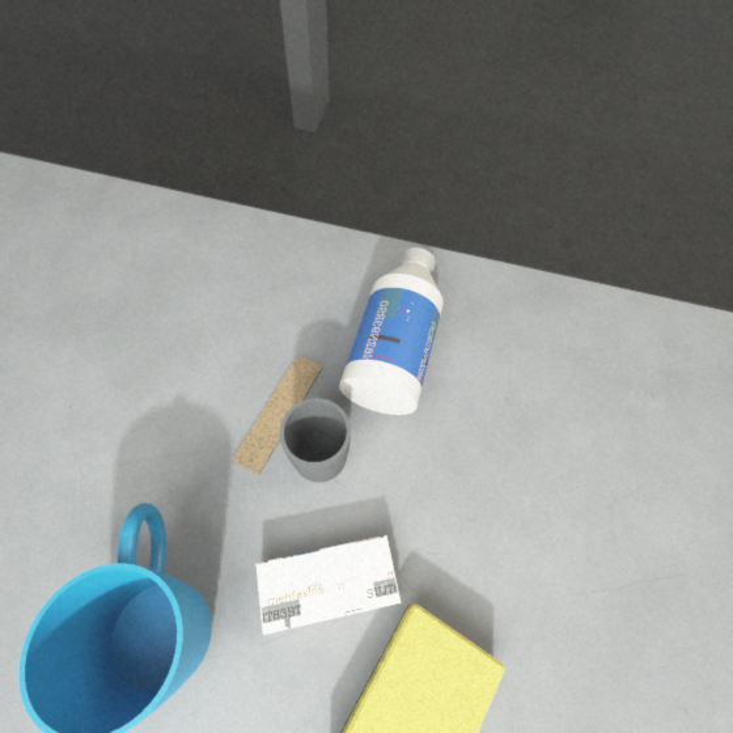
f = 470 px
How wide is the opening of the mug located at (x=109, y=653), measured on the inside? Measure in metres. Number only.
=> 0.07
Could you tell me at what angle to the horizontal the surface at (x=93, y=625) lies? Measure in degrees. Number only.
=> 84
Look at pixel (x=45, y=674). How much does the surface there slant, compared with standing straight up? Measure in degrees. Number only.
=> 3
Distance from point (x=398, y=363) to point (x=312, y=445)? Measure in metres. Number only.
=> 0.10
